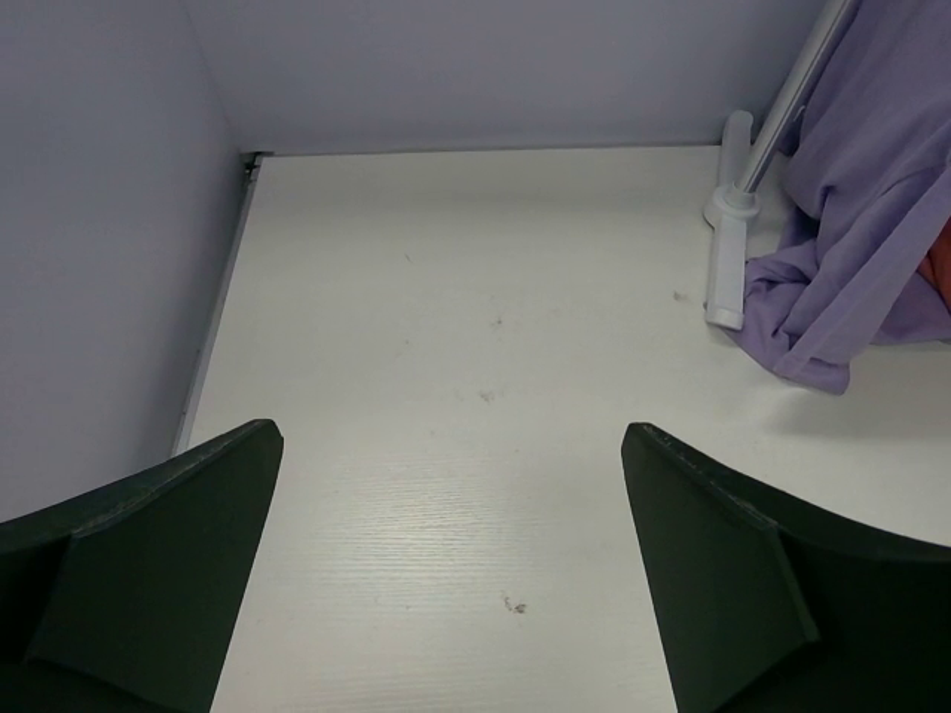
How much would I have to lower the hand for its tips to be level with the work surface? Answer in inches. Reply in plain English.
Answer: To bring its tips level with the work surface, the hand must descend 12.9 in.
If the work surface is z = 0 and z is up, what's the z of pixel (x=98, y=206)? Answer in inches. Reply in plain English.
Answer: Pixel (x=98, y=206) is 6.3 in above the work surface.
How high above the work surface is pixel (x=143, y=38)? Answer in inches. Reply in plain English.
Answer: Pixel (x=143, y=38) is 7.8 in above the work surface.
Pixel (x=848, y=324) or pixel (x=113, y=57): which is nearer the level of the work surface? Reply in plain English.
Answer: The one that's lower is pixel (x=848, y=324).
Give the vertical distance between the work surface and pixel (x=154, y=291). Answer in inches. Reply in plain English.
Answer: Measured up from the work surface, pixel (x=154, y=291) is at 2.5 in.
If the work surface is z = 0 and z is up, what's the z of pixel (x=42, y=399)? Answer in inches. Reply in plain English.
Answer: Pixel (x=42, y=399) is 5.2 in above the work surface.
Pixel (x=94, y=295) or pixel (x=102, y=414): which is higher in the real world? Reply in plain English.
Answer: Of pixel (x=94, y=295) and pixel (x=102, y=414), pixel (x=94, y=295) is higher.
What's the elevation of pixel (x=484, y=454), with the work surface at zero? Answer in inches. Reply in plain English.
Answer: Relative to the work surface, the height of pixel (x=484, y=454) is 0.0 in.
